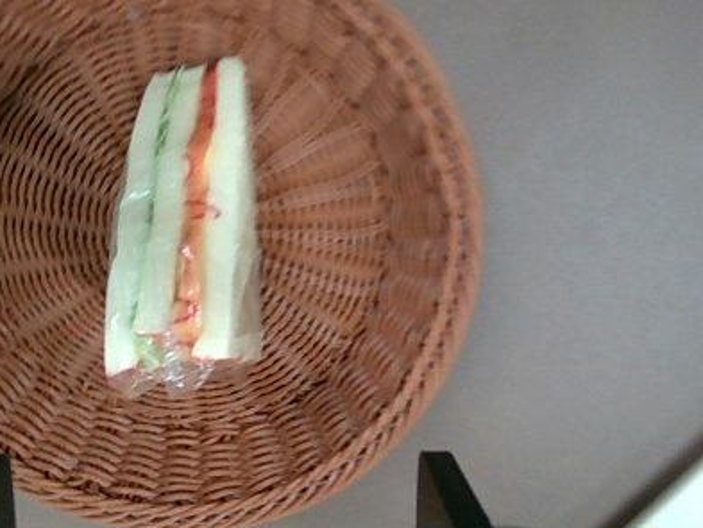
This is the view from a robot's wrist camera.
<question>How far into the scene is the spot at <201, 521>, counting from the camera (meters)? Roughly is fine.</question>
<answer>The depth is 0.35 m.</answer>
<question>the depth at the spot at <353, 485> (meters)? Roughly is fine.</question>
<answer>0.40 m.</answer>
<question>What's the camera depth reading for the spot at <442, 0> (meters)? Roughly is fine.</question>
<answer>The depth is 0.35 m.</answer>
<question>how far is it the spot at <442, 0> to the spot at <439, 272>
Answer in meters. Roughly is fine.</question>
<answer>Estimated: 0.14 m.</answer>
<question>Can you see whether the spot at <673, 392> or the spot at <439, 272> is farther from the camera?</question>
<answer>The spot at <673, 392> is the farther one.</answer>
<question>Say the depth of the spot at <152, 441>. Answer in meters. Roughly is fine.</question>
<answer>Maybe 0.37 m.</answer>
<question>What's the distance to the spot at <499, 178> from the camera position (meters)? Roughly is fine.</question>
<answer>Approximately 0.37 m.</answer>
